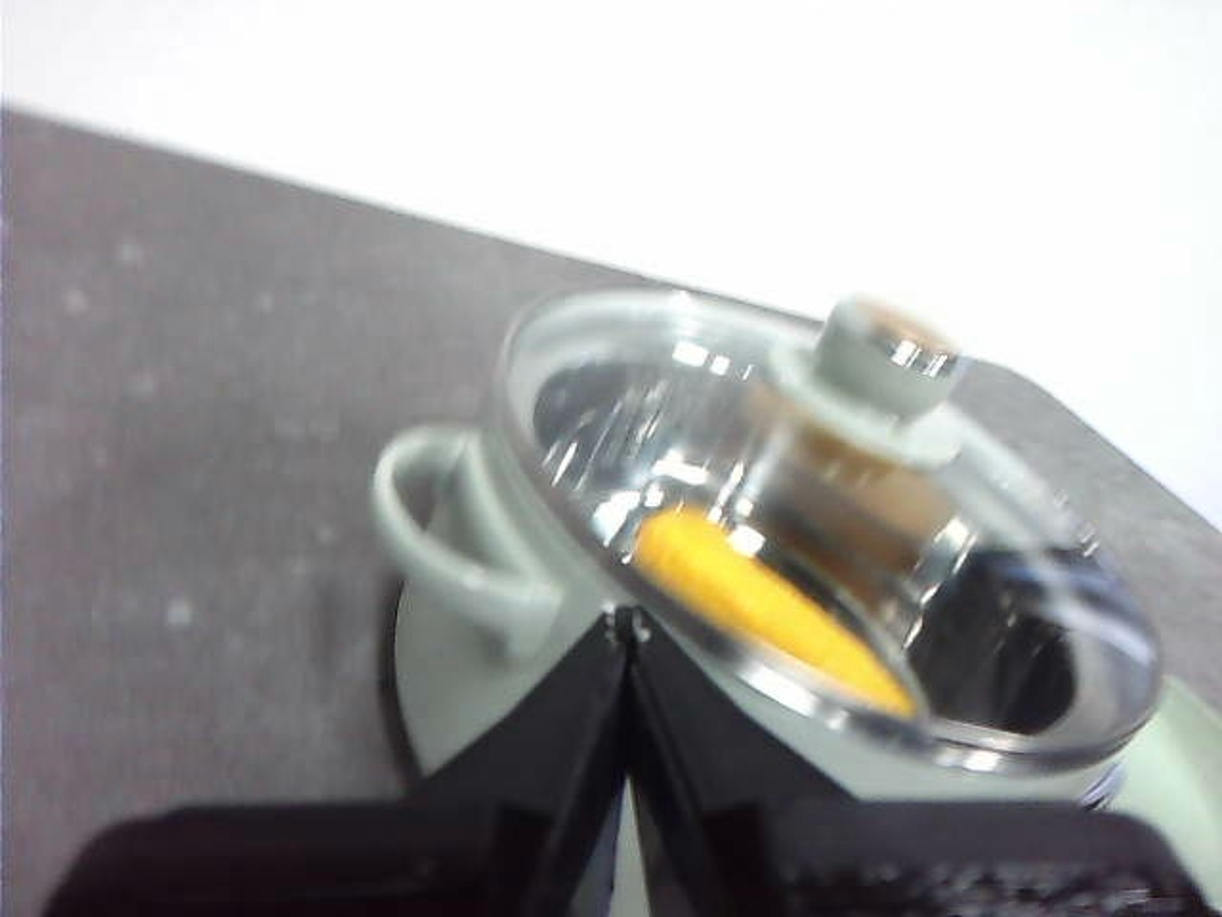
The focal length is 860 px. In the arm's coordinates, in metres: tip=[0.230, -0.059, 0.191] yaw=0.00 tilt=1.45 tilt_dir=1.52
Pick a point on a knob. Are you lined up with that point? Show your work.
Knob: at (883, 362)
Going straight down, the gripper lands: below the picture
Gap right in the picture ≈ 0.079 m
Gap up in the picture ≈ 0.144 m
Picture right, in the arm's axes = (cos(yaw), sin(yaw)) = (cos(0.00), sin(0.00)) = (1.000, 0.000)
Picture up, in the arm's axes = (-sin(yaw), cos(yaw)) = (0.000, 1.000)
Move = gap right · picture right + gap up · picture up = 0.079 · (1.000, 0.000) + 0.144 · (0.000, 1.000) = (0.079, 0.144) m
New position = tip + move = (0.230, -0.059) + (0.079, 0.144) = (0.309, 0.085) m
Length of the move = √(0.079² + 0.144²) = 0.164 m
Lined up (within 0.02 m)? 0.164 ≥ 0.02, so no
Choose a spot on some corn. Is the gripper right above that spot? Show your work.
Corn: at (764, 602)
Going straight down, the gripper lands: below the picture
Gap right in the picture ≈ 0.090 m
Gap up in the picture ≈ 0.160 m
Picture right, in the arm's axes = (cos(yaw), sin(yaw)) = (cos(0.00), sin(0.00)) = (1.000, 0.000)
Picture up, in the arm's axes = (-sin(yaw), cos(yaw)) = (0.000, 1.000)
Move = gap right · picture right + gap up · picture up = 0.090 · (1.000, 0.000) + 0.160 · (0.000, 1.000) = (0.090, 0.160) m
New position = tip + move = (0.230, -0.059) + (0.090, 0.160) = (0.320, 0.101) m
Length of the move = √(0.090² + 0.160²) = 0.184 m
Lined up (within 0.02 m)? 0.184 ≥ 0.02, so no
